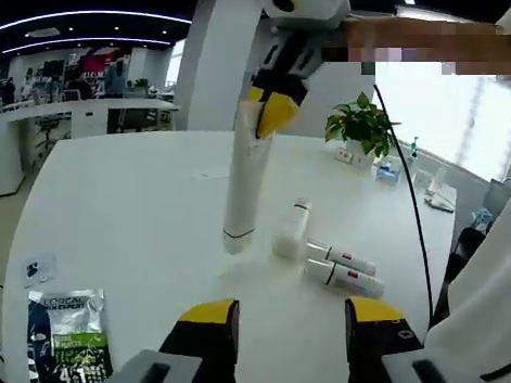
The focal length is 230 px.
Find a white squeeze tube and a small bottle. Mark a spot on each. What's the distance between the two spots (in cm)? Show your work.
White squeeze tube: at (250, 153), depth ≈ 21.9 cm
Small bottle: at (332, 273), depth ≈ 31.0 cm
Difference in the image plane ≈ 18.3 cm
Depth difference = 31.0 − 21.9 = 9.1 cm
Distance = √(difference in the image plane² + depth difference²) = √(18.3² + 9.1²) = 20.4 cm
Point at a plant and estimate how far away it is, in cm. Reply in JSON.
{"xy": [360, 122], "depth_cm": 104.5}
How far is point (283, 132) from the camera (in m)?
3.244
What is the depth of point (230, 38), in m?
2.237
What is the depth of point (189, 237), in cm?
33.6
